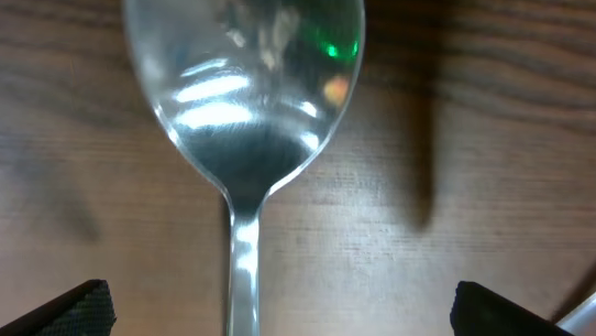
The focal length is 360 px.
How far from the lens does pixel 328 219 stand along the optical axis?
103mm

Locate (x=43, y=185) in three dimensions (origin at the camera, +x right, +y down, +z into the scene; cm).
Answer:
(-6.7, 0.5, 9.0)

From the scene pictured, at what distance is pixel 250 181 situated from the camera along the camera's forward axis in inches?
3.39

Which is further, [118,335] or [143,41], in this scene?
[118,335]

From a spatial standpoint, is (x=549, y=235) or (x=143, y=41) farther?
(x=549, y=235)

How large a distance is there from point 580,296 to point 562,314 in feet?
0.033

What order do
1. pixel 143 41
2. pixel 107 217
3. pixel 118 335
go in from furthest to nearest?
pixel 118 335
pixel 107 217
pixel 143 41

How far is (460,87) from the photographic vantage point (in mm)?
83

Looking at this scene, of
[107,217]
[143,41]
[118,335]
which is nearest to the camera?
[143,41]

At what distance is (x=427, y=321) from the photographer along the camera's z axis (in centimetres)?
13.2

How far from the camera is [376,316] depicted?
12.9 centimetres

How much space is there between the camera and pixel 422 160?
0.093 meters

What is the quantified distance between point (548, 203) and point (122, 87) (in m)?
0.117

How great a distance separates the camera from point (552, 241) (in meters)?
0.113

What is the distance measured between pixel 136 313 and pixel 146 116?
0.076 meters

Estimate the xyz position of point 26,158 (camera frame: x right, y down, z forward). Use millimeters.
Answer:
(-68, -2, 85)

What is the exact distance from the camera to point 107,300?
9.2cm

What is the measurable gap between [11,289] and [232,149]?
95mm

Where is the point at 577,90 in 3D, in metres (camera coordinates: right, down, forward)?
(0.065, -0.018, 0.086)

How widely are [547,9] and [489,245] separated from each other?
0.068m

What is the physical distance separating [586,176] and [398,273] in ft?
0.190

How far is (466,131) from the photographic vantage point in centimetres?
9.0

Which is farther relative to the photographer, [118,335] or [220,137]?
[118,335]
